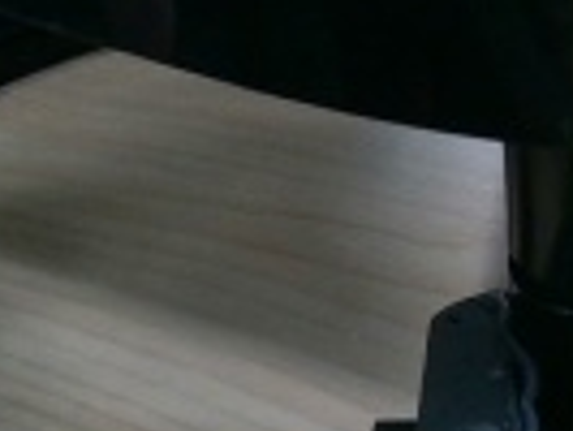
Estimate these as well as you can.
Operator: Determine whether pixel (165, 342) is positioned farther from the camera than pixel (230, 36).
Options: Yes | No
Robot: Yes
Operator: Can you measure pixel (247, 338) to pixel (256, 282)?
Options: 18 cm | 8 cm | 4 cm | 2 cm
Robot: 2 cm
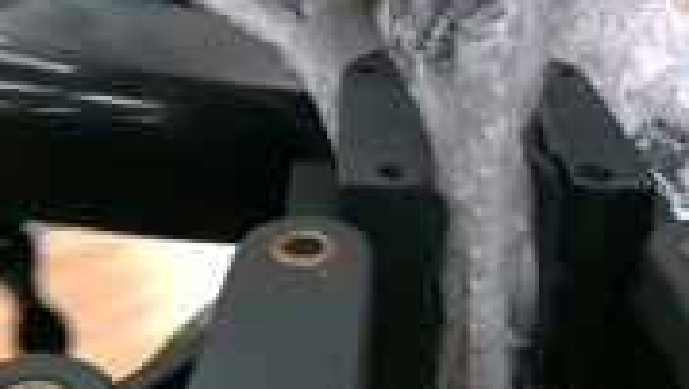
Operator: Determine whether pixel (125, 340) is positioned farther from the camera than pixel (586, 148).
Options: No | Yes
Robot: Yes
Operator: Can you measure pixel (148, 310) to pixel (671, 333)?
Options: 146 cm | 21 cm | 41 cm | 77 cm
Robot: 41 cm
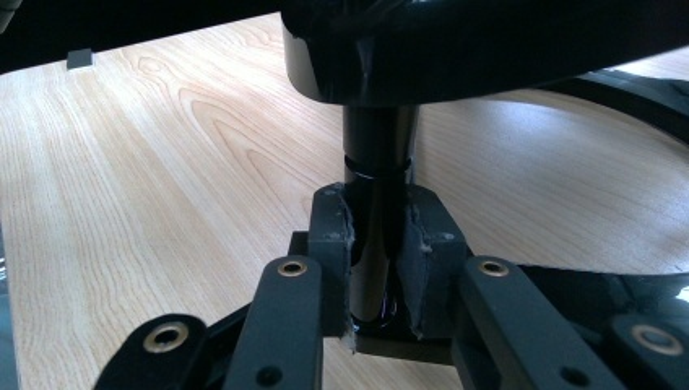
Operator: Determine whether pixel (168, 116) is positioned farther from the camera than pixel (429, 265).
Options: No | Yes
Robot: Yes
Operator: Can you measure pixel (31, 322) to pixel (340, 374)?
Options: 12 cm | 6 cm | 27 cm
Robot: 12 cm
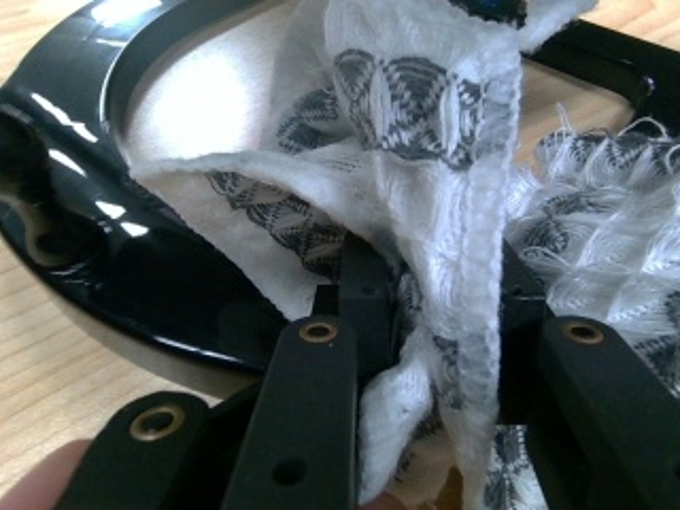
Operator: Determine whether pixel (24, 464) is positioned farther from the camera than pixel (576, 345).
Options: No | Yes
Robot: Yes
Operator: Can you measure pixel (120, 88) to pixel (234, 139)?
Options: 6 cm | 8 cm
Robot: 6 cm
